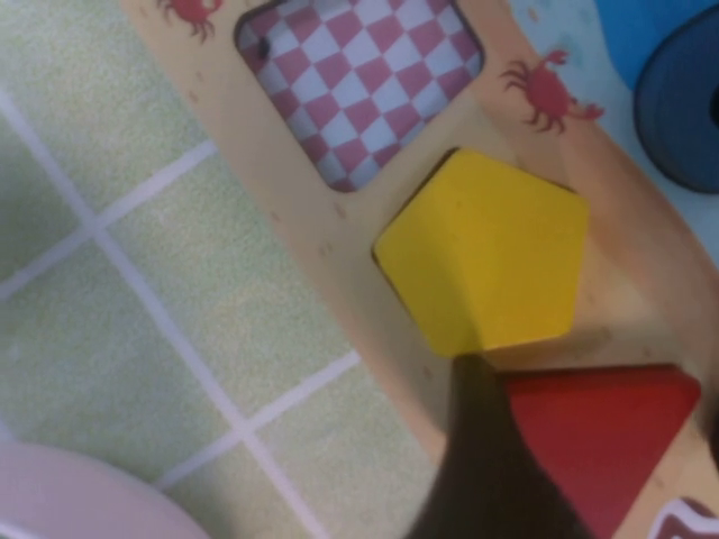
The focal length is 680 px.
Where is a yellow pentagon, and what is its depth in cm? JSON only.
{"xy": [483, 253], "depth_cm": 12.2}
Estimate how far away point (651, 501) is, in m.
0.13
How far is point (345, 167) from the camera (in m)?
0.13
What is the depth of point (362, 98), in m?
0.13
